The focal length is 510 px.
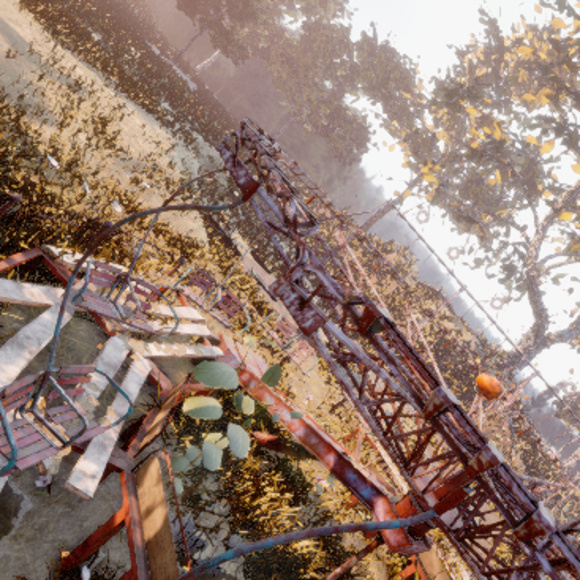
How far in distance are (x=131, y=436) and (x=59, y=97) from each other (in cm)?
1177

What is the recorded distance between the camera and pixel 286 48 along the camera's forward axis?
5807 centimetres

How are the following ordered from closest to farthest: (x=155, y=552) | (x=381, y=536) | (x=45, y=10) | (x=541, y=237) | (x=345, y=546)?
(x=155, y=552) → (x=381, y=536) → (x=345, y=546) → (x=45, y=10) → (x=541, y=237)

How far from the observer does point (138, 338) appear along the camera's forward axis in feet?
27.7

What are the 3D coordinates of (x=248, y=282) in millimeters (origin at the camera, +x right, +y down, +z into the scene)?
(-1224, -187, 16329)

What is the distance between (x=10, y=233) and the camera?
7.61m

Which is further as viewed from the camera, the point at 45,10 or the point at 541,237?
the point at 541,237

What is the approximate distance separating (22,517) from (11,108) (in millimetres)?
9507

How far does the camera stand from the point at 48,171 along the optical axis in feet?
33.9

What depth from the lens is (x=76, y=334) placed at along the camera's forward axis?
298 inches

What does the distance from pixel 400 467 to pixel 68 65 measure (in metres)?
16.5

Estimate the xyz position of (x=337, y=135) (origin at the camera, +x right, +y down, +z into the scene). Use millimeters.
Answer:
(5783, -17640, 59790)

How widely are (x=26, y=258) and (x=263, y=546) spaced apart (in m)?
6.09

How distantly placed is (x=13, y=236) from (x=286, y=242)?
23.4m

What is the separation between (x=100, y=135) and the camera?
581 inches

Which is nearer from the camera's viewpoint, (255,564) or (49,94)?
(255,564)

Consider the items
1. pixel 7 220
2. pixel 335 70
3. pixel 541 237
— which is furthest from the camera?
pixel 335 70

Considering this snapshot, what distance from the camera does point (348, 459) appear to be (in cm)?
728

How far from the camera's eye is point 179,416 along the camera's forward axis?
8140 millimetres

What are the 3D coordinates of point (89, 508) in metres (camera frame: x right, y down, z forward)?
(-2.32, 2.57, 5.99)

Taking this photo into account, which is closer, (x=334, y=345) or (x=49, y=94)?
(x=334, y=345)

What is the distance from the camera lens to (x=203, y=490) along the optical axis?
6.76 metres

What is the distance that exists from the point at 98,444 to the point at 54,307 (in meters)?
1.89
